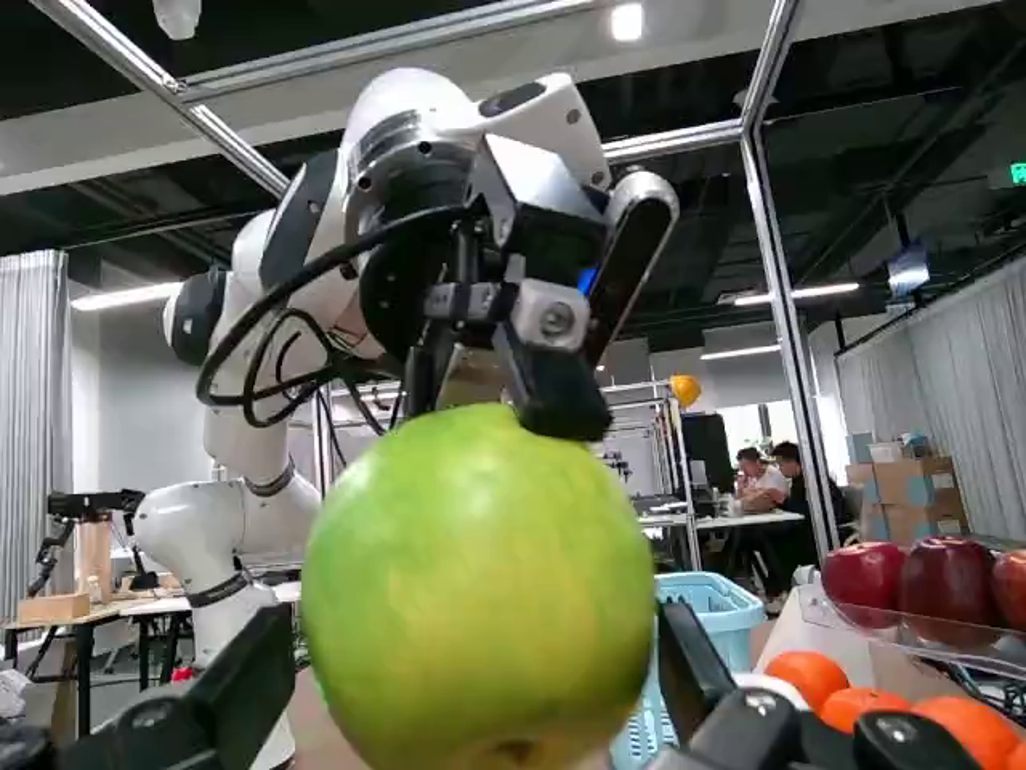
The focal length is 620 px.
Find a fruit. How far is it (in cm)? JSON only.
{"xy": [478, 584], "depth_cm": 10.6}
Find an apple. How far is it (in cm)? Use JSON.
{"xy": [863, 570], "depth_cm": 54.8}
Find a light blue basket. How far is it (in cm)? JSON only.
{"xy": [710, 597], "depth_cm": 91.8}
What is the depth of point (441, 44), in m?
1.076
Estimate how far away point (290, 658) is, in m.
0.140
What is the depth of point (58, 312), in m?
3.216
